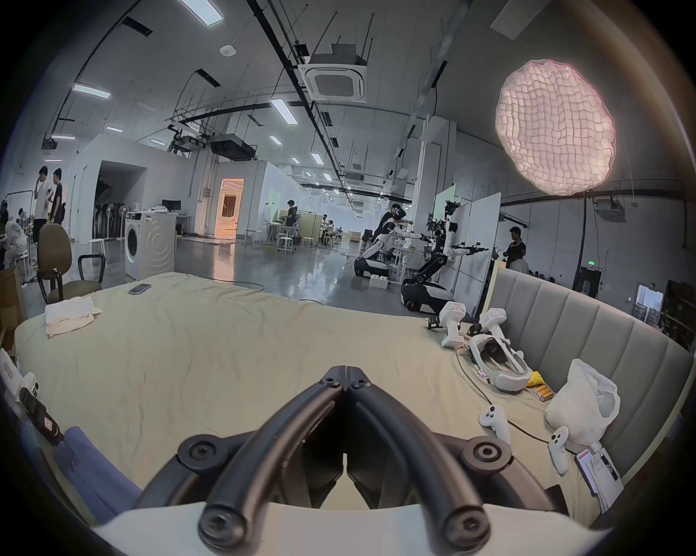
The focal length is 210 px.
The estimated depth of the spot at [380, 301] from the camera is 283 cm.
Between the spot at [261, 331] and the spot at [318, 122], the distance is 642 cm.
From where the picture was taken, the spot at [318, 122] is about 490 cm away.
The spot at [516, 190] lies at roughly 549 cm from the camera.
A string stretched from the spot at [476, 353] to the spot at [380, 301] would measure 222 cm.
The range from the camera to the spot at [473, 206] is 285 cm.
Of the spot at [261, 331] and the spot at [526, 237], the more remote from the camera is the spot at [526, 237].
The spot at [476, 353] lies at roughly 61 cm from the camera.
